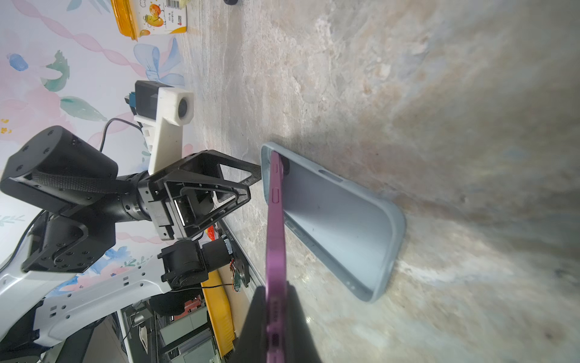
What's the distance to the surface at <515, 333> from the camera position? Approx. 8.2 centimetres.
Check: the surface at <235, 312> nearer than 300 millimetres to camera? No.
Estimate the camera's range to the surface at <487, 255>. Approx. 8.4 centimetres.
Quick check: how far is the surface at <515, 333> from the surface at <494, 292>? Approx. 1.5 centimetres.
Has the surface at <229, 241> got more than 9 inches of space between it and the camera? Yes.
